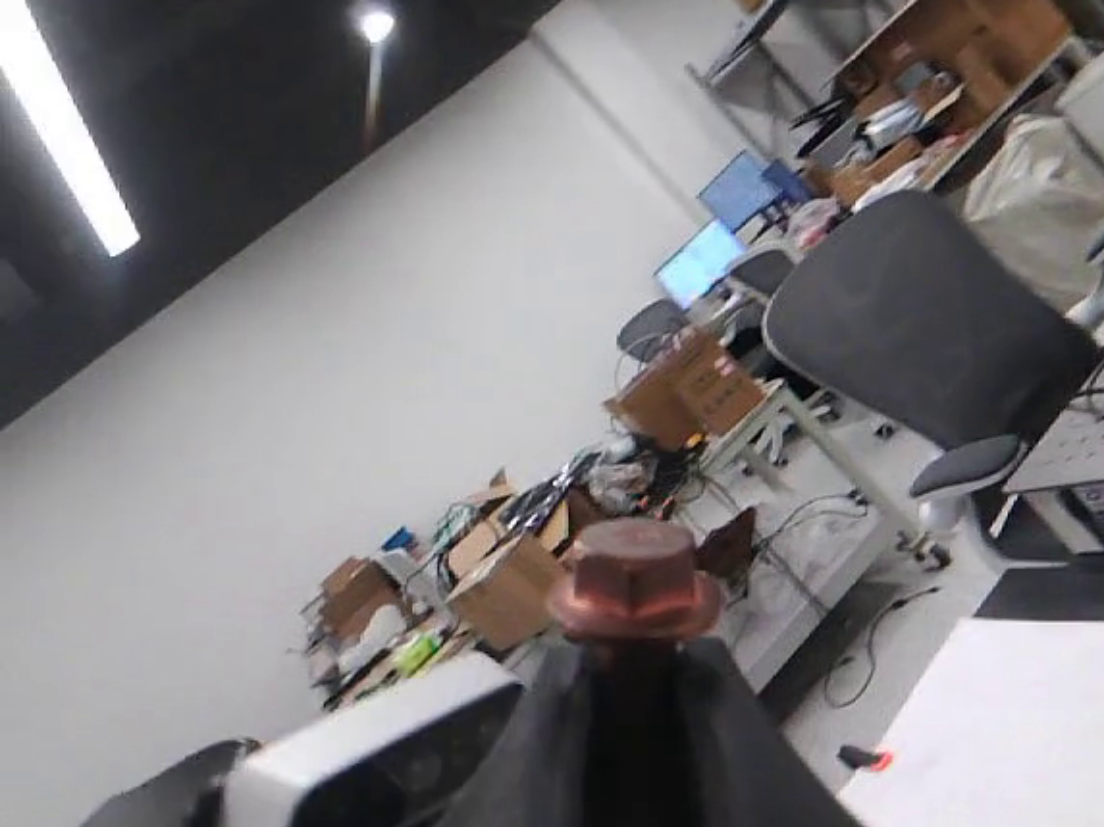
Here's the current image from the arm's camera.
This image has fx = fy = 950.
Query: Would the cardboard box seen at (498, 598) make it through a 0.12m-wide passage? True or false?
Result: False.
Query: Depth reading at the cardboard box seen at (498, 598)?
Result: The depth is 1.97m.
